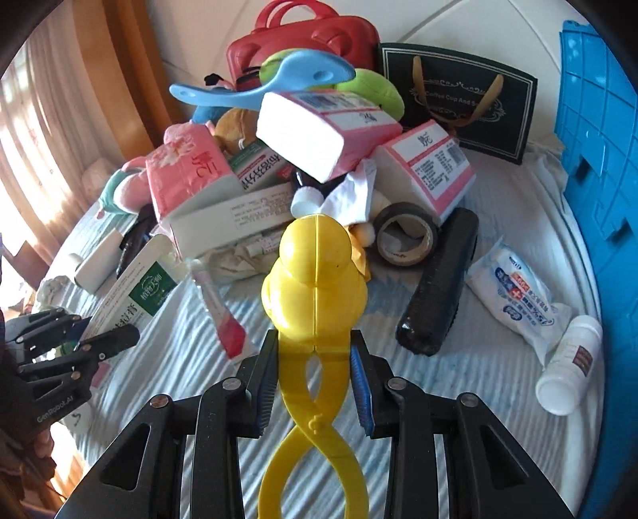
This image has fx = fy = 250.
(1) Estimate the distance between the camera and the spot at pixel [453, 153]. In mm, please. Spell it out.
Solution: two hundred six millimetres
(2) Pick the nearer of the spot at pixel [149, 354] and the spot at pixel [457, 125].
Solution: the spot at pixel [149, 354]
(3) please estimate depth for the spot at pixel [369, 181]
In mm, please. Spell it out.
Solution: one hundred eighty-seven millimetres
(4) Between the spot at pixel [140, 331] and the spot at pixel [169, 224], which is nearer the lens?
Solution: the spot at pixel [140, 331]
